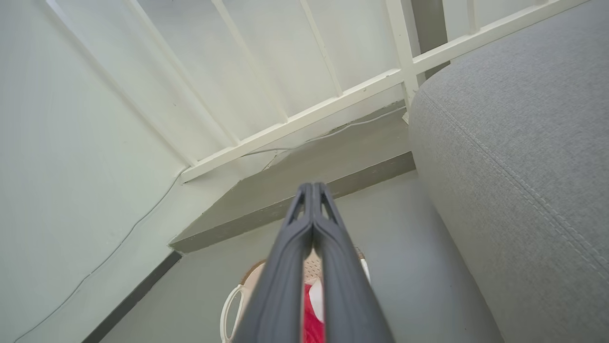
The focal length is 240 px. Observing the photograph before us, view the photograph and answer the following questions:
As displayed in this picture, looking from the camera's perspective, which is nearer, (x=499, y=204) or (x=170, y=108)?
(x=499, y=204)

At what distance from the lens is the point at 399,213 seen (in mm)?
593

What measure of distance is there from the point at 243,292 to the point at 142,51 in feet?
2.565

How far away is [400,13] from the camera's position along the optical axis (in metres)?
0.581

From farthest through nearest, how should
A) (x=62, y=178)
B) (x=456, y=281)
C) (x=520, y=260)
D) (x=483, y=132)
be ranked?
1. (x=62, y=178)
2. (x=456, y=281)
3. (x=483, y=132)
4. (x=520, y=260)

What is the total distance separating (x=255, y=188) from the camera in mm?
890

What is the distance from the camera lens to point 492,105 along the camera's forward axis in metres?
0.266

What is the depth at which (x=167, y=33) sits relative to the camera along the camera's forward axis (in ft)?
2.576

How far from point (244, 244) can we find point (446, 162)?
67.1cm

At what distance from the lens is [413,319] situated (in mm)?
408

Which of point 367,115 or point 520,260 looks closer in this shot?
point 520,260

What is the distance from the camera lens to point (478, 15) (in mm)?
606

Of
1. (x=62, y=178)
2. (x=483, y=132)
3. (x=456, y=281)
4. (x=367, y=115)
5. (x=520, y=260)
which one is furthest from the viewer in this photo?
(x=367, y=115)

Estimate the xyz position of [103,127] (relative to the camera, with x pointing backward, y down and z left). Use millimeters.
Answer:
(-681, -128, 611)

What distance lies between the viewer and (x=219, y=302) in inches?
25.32

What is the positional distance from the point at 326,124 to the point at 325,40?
313 mm

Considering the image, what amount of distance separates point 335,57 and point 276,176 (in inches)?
19.84

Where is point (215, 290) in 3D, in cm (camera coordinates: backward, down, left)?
(-68.5, 36.3, 26.6)

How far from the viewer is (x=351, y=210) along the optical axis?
67.3 centimetres

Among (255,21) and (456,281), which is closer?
(456,281)

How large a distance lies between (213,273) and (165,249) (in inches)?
10.06

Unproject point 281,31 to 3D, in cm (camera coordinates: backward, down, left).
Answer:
(-81.7, -49.2, 8.0)

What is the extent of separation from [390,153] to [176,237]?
82.1 cm
